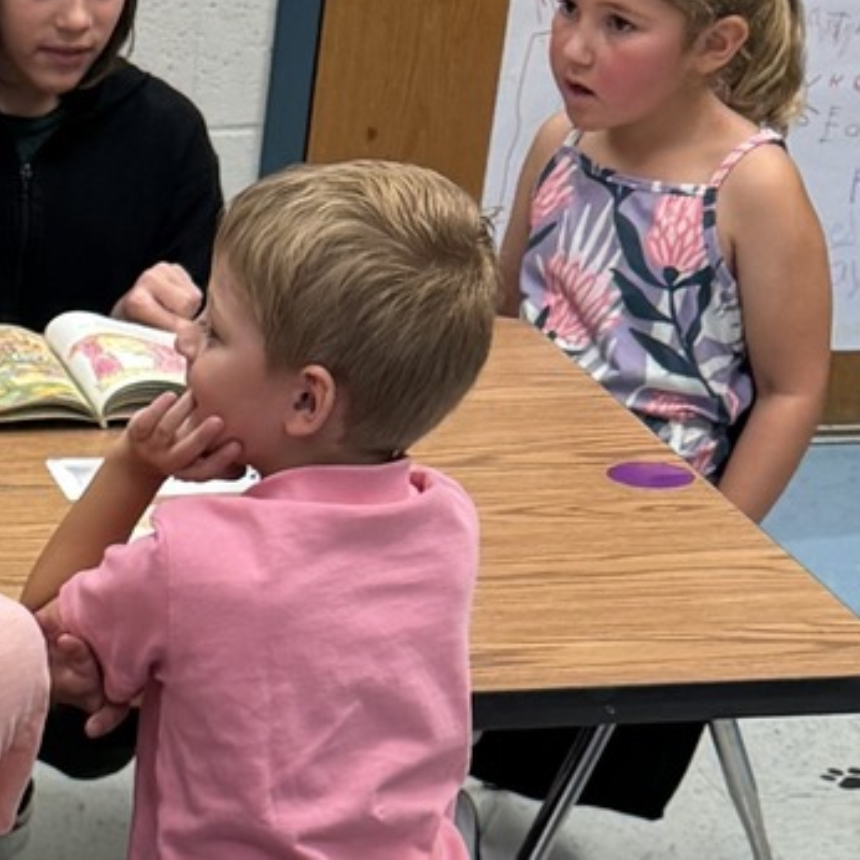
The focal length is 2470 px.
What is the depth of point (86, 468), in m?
2.111
